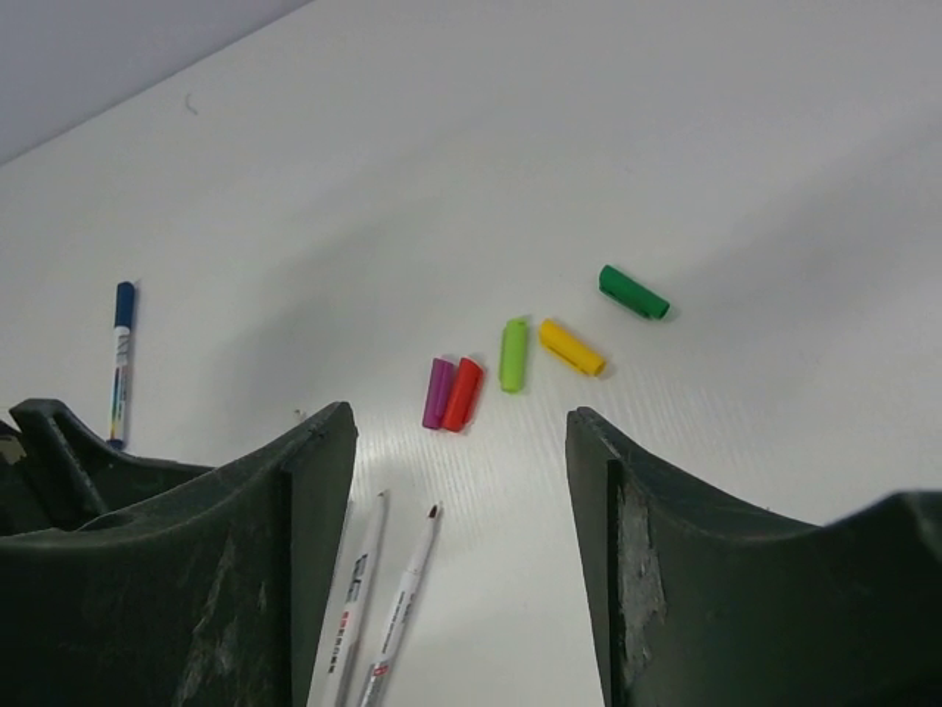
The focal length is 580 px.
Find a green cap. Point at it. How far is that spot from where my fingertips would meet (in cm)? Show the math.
Where the fingertips would meet: pixel (470, 415), depth ~ 14.9 cm
Green cap: pixel (615, 283), depth ~ 31.6 cm
Forward = object depth - fingertip depth = 31.6 - 14.9 = 16.7 cm
Right of the fingertips ~ 7.6 cm
Down from the fingertips ~ -5.3 cm
Total distance = sqrt(forward**2 + right**2 + down**2) = sqrt(16.7**2 + 7.6**2 + (-5.3)**2) = 19.1 cm
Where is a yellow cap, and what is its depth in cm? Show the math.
Position in the image: (557, 339)
Edge pixels: (540, 328), (601, 372)
Size in the image = sqrt((601 - 540)**2 + (372 - 328)**2) = 75 px
Real size ~ 4.2 cm
Distance from the camera = focal length * real size / size in the image = 580 * 4.2 / 75 = 32.5 cm
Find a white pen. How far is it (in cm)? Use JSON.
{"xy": [401, 611], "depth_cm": 29.2}
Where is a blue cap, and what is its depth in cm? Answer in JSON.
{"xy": [125, 287], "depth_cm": 46.0}
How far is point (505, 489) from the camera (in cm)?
30.4
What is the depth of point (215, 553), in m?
0.073
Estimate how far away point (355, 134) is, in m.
0.446
